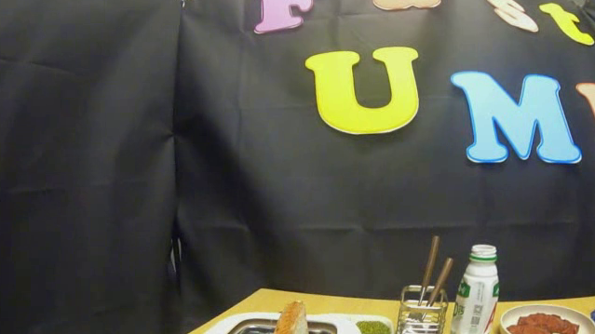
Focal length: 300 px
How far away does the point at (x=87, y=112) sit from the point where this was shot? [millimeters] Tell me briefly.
About 679 mm from the camera.
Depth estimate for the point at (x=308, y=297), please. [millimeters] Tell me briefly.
Roughly 693 mm.
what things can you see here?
colorful letters, black backdrop, table, white bottle, wire holder with brown sticks, dishes of food
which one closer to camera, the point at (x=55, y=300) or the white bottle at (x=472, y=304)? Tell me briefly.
The white bottle at (x=472, y=304) is closer to the camera.
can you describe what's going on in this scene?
a light wooden table sits along the bottom of the view with some food, a white bottle and a wire holder with brown sticks on it. behind it hangs a wrinkled black backdrop decorated with big colorful letters, including a yellow u and a blue m.
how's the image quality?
a bit soft and grainy, but readable
